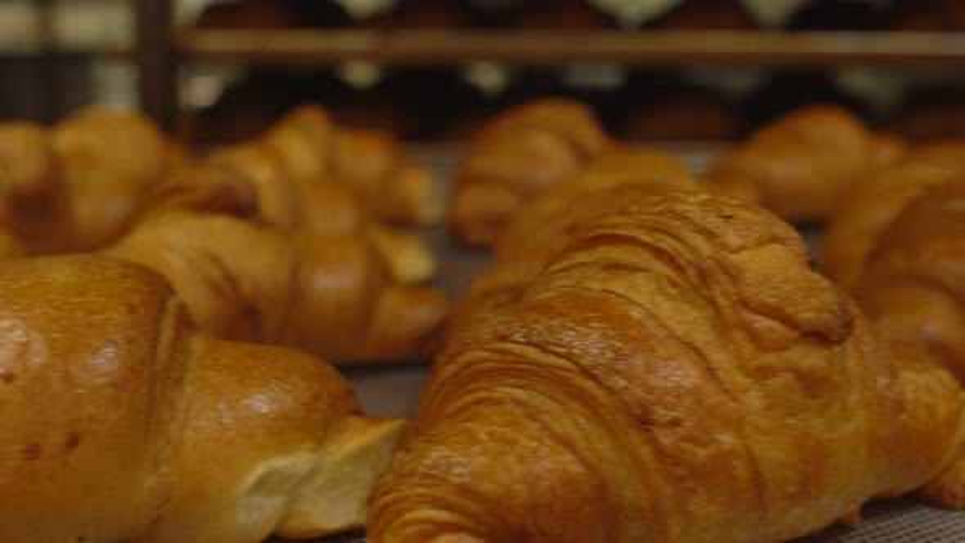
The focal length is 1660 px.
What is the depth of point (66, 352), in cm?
45.5
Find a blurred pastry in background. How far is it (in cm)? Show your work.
Position in the image: (520, 164)
Opposite edges: (450, 223), (591, 108)
Size in the image = √((591 − 450)² + (223 − 108)²) = 182 px
Physical size ≈ 9.0 cm
Depth = focal length × physical size / size in the image = 1660 × 9.0 / 182 = 82.1 cm
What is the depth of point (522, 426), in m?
0.452
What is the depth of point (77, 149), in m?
0.701
